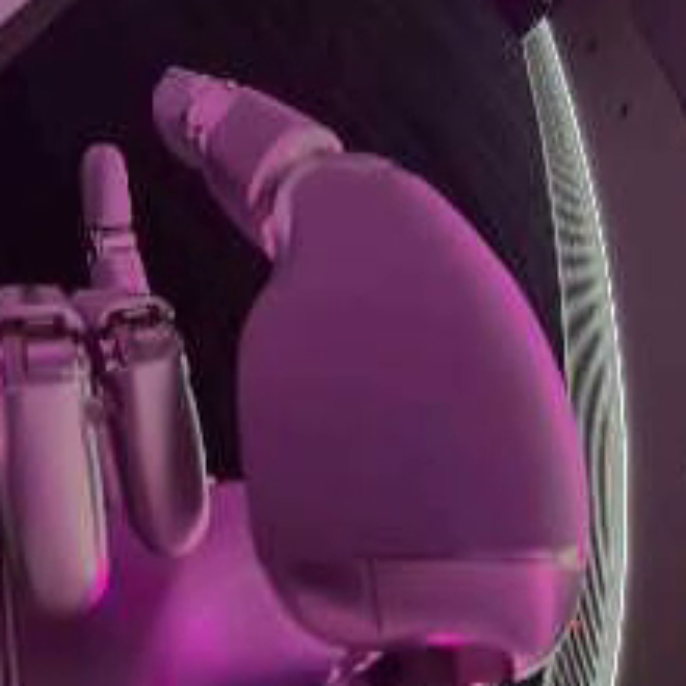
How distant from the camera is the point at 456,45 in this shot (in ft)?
5.398

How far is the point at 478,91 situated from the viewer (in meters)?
1.643

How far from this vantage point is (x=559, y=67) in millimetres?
2104

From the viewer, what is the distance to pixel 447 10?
1.700 metres

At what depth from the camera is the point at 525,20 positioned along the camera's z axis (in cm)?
235.1
